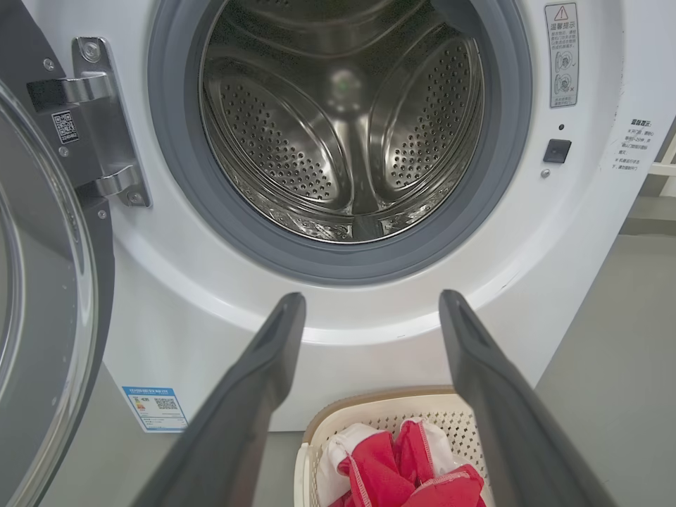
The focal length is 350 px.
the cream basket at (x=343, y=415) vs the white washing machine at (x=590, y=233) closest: the white washing machine
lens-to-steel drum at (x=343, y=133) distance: 574mm
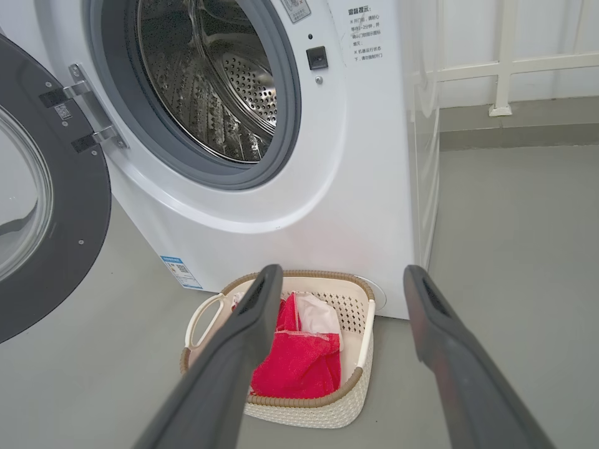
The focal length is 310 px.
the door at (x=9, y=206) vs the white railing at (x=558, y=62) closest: the door
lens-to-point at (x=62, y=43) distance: 451mm
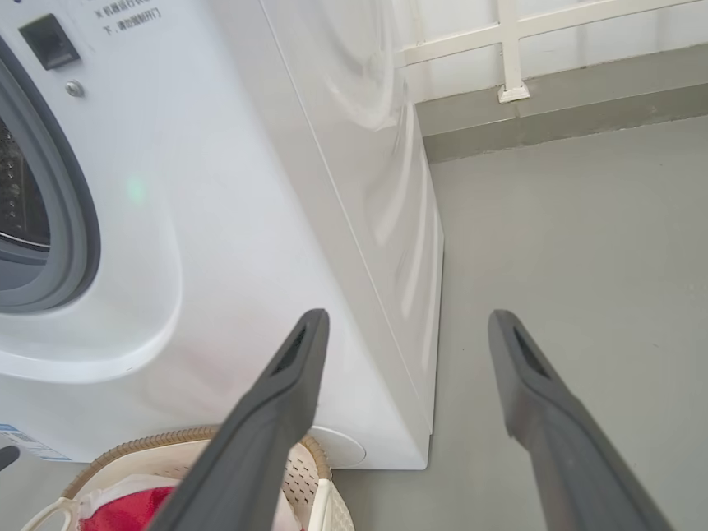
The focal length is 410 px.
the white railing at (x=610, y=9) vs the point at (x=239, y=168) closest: the point at (x=239, y=168)
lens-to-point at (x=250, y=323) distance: 279mm
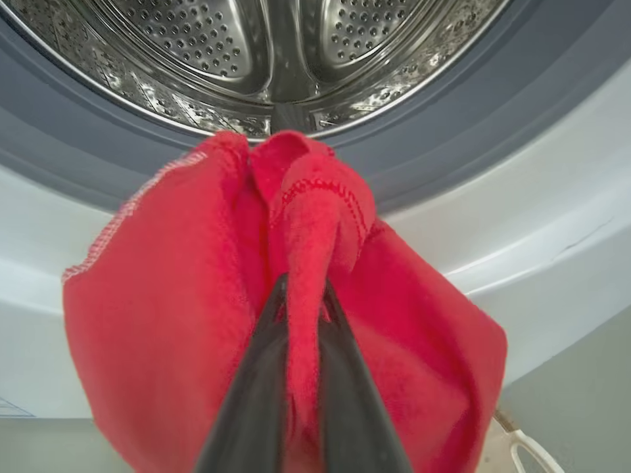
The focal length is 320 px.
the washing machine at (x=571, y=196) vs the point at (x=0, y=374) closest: the washing machine at (x=571, y=196)
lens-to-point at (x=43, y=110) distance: 127mm
